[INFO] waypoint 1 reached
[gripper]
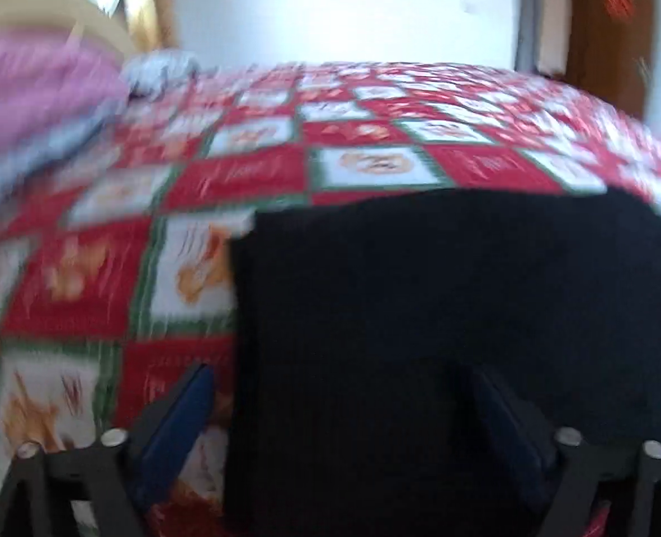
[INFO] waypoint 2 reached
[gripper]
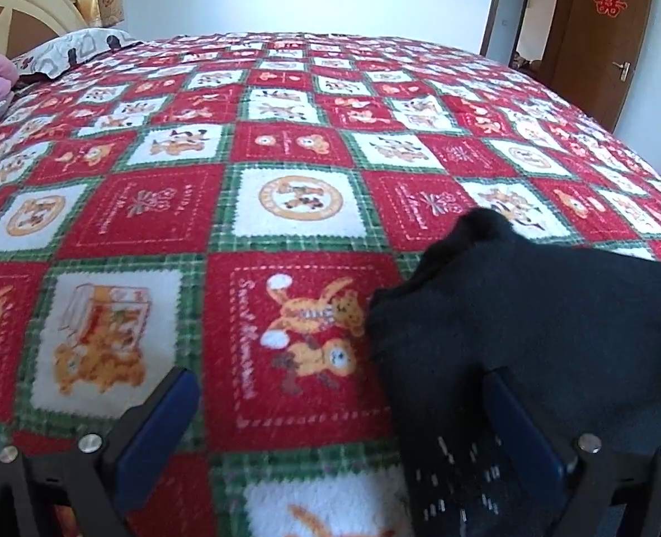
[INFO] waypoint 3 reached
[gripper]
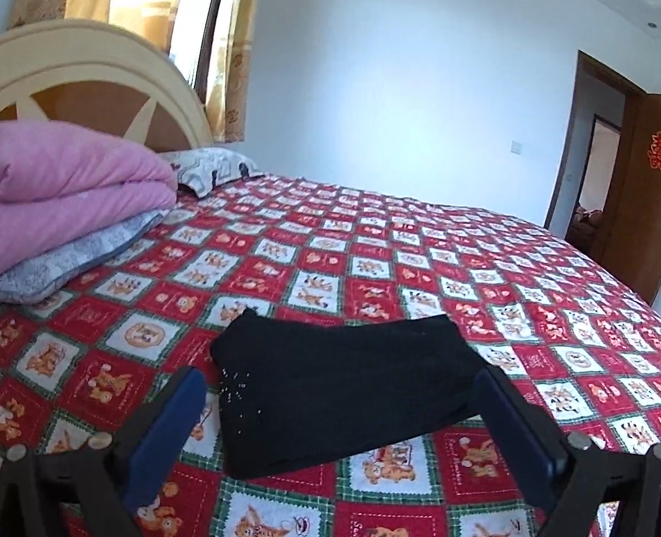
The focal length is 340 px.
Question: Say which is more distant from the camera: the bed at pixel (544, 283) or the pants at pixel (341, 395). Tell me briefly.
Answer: The bed is the more distant one.

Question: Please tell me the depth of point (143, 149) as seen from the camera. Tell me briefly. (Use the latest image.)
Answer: 62.9 centimetres from the camera.

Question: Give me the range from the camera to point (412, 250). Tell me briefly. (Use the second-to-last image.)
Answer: Approximately 18.9 centimetres.

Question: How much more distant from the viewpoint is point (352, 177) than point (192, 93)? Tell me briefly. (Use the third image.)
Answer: Something like 108.2 centimetres.

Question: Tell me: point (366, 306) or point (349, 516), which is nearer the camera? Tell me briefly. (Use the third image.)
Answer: Point (349, 516) is the nearer one.

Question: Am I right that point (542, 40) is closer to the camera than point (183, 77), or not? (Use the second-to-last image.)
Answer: nope

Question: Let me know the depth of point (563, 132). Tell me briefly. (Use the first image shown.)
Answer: Roughly 42.5 centimetres.

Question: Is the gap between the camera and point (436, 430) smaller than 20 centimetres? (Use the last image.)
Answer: nope

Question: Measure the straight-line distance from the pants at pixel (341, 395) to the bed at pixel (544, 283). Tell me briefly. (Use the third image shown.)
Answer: Roughly 71.8 centimetres in a straight line.

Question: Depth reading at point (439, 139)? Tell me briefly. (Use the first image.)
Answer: 29.4 centimetres, roughly.

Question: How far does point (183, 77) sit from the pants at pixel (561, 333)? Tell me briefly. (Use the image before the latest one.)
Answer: About 56.9 centimetres.

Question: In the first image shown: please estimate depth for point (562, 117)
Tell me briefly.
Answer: 49.7 centimetres from the camera.

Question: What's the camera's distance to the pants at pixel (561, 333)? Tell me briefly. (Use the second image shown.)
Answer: That's 11.2 centimetres.

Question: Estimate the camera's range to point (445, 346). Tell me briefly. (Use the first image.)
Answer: The camera is 10.4 centimetres from point (445, 346).

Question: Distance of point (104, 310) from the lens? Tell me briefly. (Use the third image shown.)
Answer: Around 39.0 centimetres.

